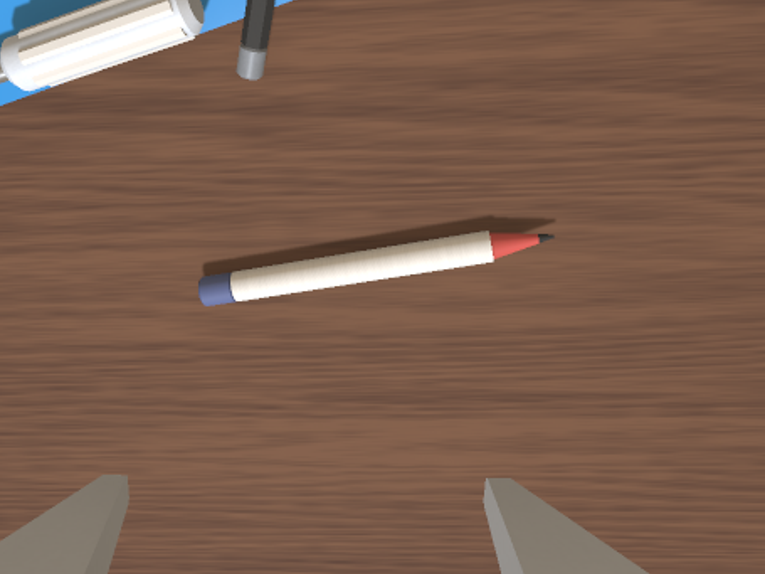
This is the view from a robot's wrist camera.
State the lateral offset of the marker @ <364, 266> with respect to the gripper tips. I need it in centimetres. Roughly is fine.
About 2 cm right.
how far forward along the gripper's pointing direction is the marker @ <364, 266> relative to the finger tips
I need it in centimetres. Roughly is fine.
Looks like 20 cm.
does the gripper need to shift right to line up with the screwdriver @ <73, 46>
Nope
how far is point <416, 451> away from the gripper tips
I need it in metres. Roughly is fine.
Something like 0.29 m.
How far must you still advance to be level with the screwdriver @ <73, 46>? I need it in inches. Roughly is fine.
That'd be 7 in.
